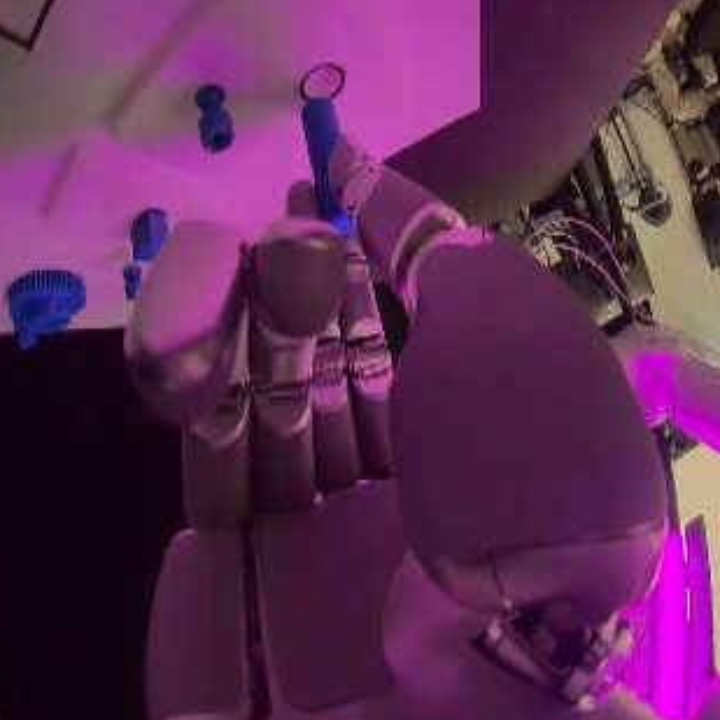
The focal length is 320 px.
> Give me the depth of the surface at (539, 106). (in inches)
approx. 8.0 in
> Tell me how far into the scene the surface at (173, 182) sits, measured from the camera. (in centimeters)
approx. 14.4 cm
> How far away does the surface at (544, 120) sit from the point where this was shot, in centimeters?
approx. 22.9 cm
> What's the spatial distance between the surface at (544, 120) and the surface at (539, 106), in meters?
approx. 0.034 m
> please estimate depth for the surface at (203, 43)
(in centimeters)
approx. 8.1 cm
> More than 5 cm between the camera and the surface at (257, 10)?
yes
